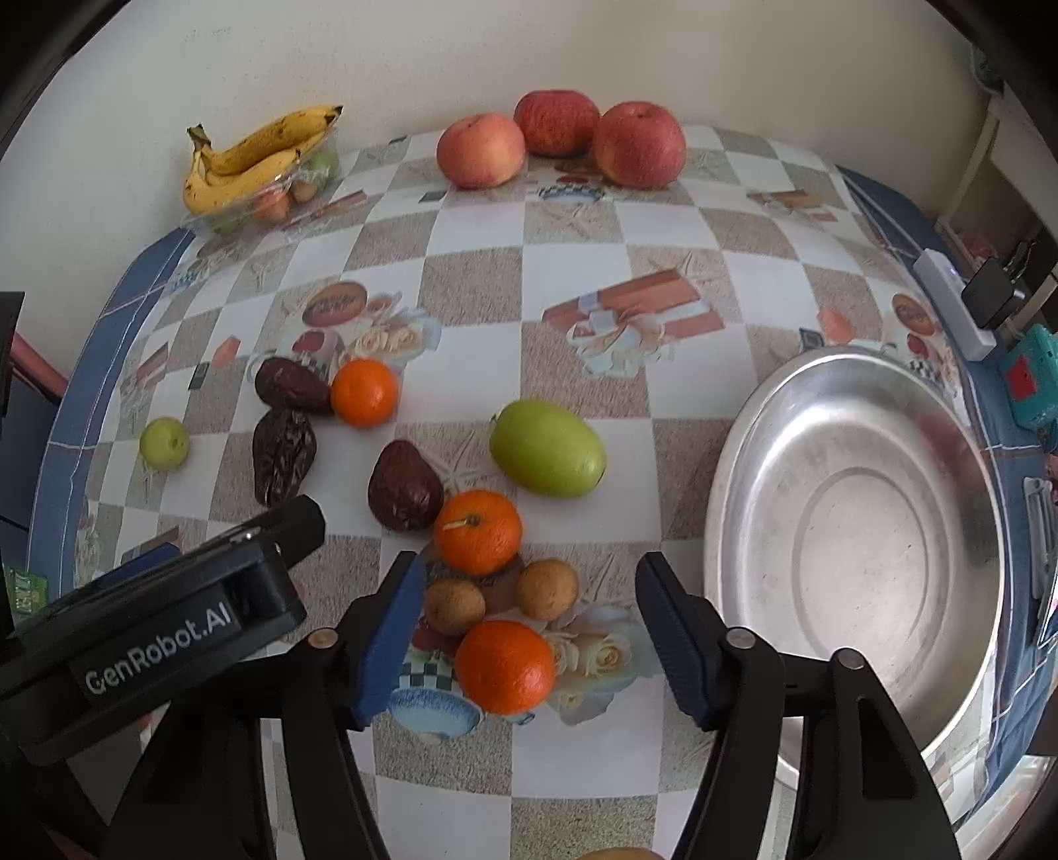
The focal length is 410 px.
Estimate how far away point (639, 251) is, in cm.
22.2
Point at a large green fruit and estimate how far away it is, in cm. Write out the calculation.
Pixel: (541, 446)
Edge pixels: (494, 423), (602, 476)
Span in the image = √((602 − 494)² + (476 − 423)²) = 120 px
Physical span ≈ 4.8 cm
Distance = focal length × physical span ÷ span in the image = 410 × 4.8 ÷ 120 = 16.4 cm
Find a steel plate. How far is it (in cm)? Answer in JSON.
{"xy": [854, 518], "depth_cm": 15.9}
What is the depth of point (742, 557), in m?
0.158
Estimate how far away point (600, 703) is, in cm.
14.5
